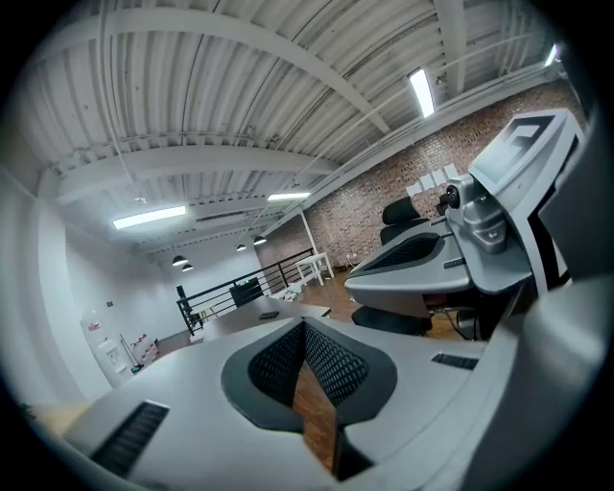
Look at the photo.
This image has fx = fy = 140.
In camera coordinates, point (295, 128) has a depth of 2.09 metres.
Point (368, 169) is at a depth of 3.33 metres.
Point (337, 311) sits 2.35 metres from the camera.
